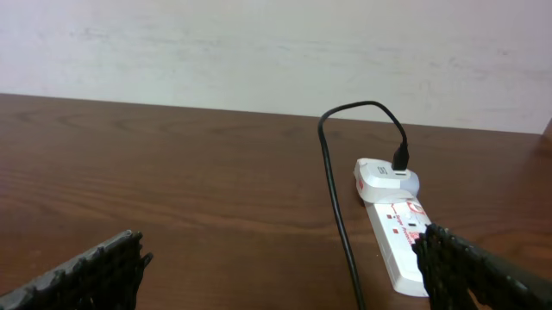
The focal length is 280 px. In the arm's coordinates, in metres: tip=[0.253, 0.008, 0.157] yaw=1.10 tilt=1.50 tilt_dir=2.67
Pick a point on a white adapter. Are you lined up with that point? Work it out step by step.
White adapter: at (388, 188)
Where the gripper would land if it went straight down: below the picture
Offset right in the picture ~ 0.137 m
Offset up in the picture ~ 0.203 m
Picture right, in the arm's axes = (cos(yaw), sin(yaw)) = (cos(1.10), sin(1.10)) = (0.454, 0.891)
Picture up, in the arm's axes = (-sin(yaw), cos(yaw)) = (-0.891, 0.454)
Move = offset right * picture right + offset up * picture up = 0.137 * (0.454, 0.891) + 0.203 * (-0.891, 0.454) = (-0.119, 0.214) m
New position = tip + move = (0.253, 0.008) + (-0.119, 0.214) = (0.134, 0.222) m
Length of the move = sqrt((-0.119)**2 + 0.214**2) = 0.245 m
Lined up (within 0.02 m)? 0.245 >= 0.02, so no
